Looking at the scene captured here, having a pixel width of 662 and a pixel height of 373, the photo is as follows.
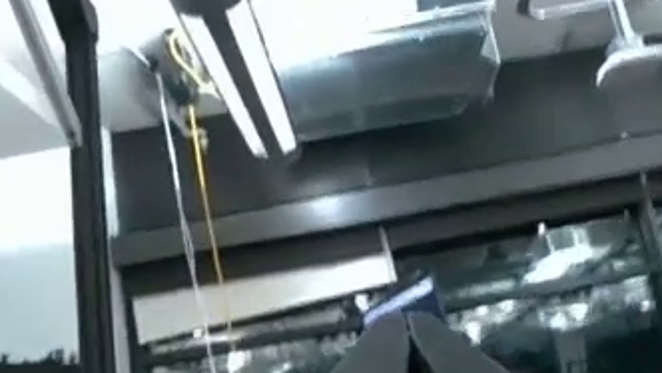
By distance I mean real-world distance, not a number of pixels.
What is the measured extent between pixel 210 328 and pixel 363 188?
1260mm

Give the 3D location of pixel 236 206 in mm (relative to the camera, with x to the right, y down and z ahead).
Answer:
(-581, 128, 4031)

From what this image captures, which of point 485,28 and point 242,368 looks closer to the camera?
point 485,28

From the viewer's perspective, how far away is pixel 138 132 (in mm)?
4234

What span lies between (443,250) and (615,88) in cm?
146.8

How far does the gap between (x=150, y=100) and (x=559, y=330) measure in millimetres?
2816

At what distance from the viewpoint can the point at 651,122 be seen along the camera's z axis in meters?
3.94

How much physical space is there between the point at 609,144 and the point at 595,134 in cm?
10.3

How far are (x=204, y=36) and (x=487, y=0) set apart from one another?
1.62 meters

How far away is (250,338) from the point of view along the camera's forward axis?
3.89 meters

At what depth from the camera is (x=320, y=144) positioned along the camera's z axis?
4095 millimetres

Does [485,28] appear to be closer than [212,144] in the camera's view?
Yes

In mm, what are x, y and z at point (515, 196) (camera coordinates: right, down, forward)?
(1121, 63, 3910)

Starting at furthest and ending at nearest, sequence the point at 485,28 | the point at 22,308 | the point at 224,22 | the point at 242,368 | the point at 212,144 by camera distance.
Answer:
the point at 212,144 > the point at 242,368 > the point at 22,308 > the point at 485,28 > the point at 224,22

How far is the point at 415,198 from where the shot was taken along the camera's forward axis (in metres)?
3.90

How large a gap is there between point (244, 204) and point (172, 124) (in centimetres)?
68.6

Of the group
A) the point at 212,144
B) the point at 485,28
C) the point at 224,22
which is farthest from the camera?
the point at 212,144

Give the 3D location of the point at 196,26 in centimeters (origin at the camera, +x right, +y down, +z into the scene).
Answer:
(-40.5, -47.9, 200.5)

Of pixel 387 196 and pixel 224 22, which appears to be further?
pixel 387 196

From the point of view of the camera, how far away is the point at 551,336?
380.7 cm

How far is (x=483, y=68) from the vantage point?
3.52 m

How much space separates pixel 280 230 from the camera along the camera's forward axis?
12.804 feet

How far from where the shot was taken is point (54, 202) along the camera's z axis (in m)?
4.00
